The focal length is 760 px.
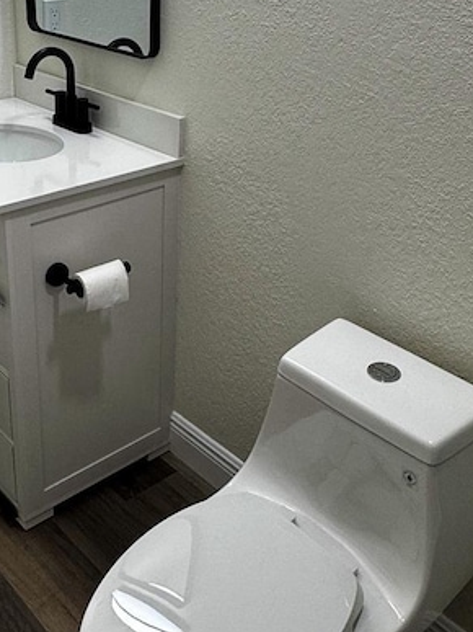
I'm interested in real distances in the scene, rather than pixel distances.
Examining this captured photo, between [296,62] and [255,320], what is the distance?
1.96 feet

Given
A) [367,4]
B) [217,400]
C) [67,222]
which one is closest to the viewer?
[367,4]

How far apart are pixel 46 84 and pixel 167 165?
561mm

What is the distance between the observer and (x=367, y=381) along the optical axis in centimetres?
135

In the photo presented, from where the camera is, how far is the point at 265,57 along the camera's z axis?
1.50 m

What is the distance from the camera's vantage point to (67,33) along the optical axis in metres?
1.89

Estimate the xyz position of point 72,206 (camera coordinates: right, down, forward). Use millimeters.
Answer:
(-349, -233, 1579)

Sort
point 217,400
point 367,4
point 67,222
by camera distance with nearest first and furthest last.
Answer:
1. point 367,4
2. point 67,222
3. point 217,400

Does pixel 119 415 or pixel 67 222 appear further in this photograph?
pixel 119 415

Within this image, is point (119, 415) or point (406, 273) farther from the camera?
point (119, 415)

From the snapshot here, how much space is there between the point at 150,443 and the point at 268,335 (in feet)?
1.78

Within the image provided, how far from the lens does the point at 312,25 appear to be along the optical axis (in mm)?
1393

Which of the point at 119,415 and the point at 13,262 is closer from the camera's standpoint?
the point at 13,262

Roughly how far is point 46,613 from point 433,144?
4.05ft

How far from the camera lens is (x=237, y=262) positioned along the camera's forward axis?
5.73 ft

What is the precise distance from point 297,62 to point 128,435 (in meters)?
1.06

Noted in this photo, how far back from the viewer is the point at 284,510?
56.6 inches

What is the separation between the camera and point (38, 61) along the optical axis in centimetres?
184

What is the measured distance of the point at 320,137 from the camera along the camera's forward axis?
57.9 inches

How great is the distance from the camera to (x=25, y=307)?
62.6 inches

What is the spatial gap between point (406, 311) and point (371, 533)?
0.39 meters

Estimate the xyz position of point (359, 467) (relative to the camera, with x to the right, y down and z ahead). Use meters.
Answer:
(0.20, 0.24, 1.35)

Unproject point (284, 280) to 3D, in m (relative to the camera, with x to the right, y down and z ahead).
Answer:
(0.10, -0.08, 1.66)
